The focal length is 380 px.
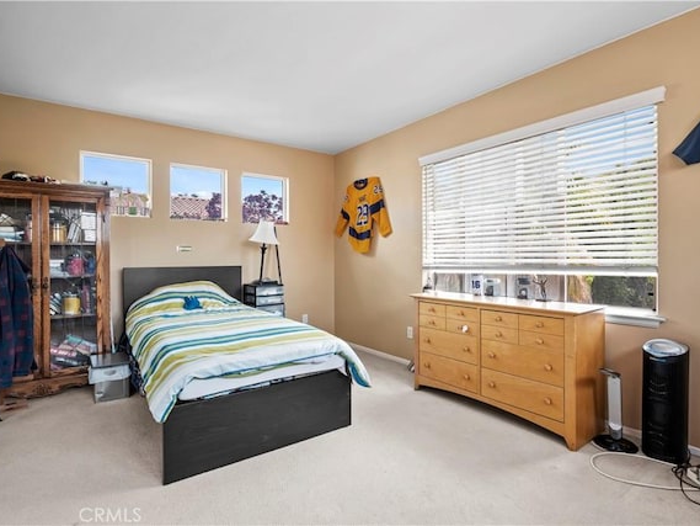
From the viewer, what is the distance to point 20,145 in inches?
131

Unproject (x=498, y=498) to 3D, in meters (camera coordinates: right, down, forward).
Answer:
(0.74, 1.18, 1.91)

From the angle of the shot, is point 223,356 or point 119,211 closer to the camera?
point 223,356

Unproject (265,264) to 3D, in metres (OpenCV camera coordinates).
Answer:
(-1.10, 0.02, 4.80)

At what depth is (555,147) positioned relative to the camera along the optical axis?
296 cm

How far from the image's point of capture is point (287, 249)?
16.3ft

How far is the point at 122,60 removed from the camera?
2.74 m

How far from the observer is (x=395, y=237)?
14.4 ft

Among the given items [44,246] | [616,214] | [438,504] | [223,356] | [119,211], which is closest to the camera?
[438,504]

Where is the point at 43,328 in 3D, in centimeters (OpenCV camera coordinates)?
(-264, 56, 314)

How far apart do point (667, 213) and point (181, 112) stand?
412 cm

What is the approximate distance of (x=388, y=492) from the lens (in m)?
1.94

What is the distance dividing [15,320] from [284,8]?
3014 millimetres

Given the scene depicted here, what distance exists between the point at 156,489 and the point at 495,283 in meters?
2.81

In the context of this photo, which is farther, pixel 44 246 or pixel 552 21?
pixel 44 246

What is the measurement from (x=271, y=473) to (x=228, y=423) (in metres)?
0.38

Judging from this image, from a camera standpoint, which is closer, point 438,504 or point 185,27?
point 438,504

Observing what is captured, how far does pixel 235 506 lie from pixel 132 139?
3.67 m

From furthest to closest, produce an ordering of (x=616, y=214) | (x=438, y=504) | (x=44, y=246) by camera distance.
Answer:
(x=44, y=246) > (x=616, y=214) > (x=438, y=504)

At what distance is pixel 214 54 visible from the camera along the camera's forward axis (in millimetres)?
2687

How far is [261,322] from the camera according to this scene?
3044mm

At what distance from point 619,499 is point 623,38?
9.19 feet

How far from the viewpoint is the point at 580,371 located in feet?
7.94
